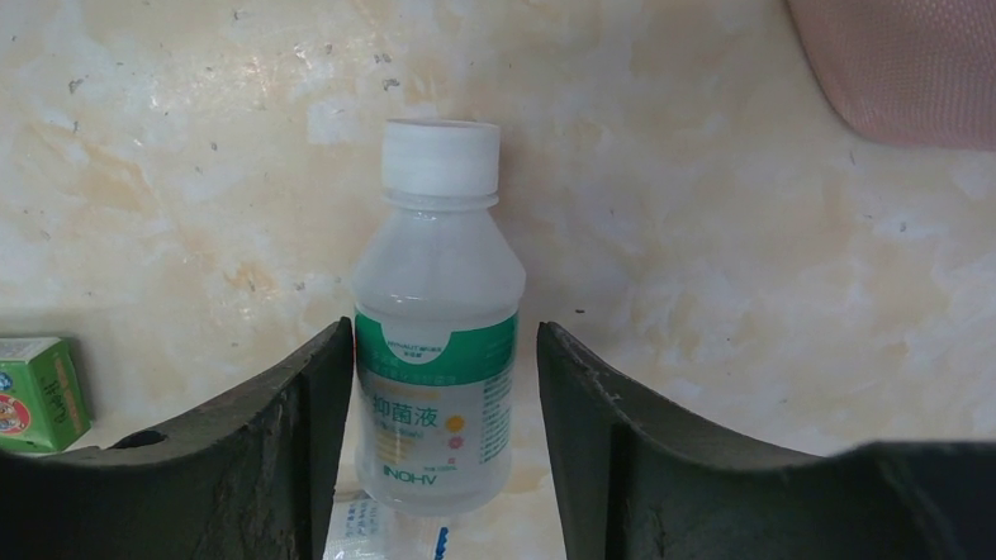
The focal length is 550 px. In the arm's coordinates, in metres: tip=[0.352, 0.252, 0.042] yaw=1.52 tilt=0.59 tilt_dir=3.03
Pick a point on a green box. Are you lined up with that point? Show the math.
Green box: at (1, 394)
Where the gripper would land: (444, 335)
Error right in the picture ≈ -0.131 m
Error up in the picture ≈ -0.024 m
Picture right, in the arm's axes = (cos(yaw), sin(yaw)) = (cos(1.52), sin(1.52)) = (0.051, 0.999)
Picture up, in the arm's axes = (-sin(yaw), cos(yaw)) = (-0.999, 0.051)
Move = error right × picture right + error up × picture up = -0.131 × (0.051, 0.999) + (-0.024) × (-0.999, 0.051) = (0.017, -0.132) m
Target = tip + move = (0.352, 0.252) + (0.017, -0.132) = (0.369, 0.120) m
Length of the move = √(0.017² + (-0.132)²) = 0.133 m
Lined up (within 0.02 m)? 0.133 ≥ 0.02, so no
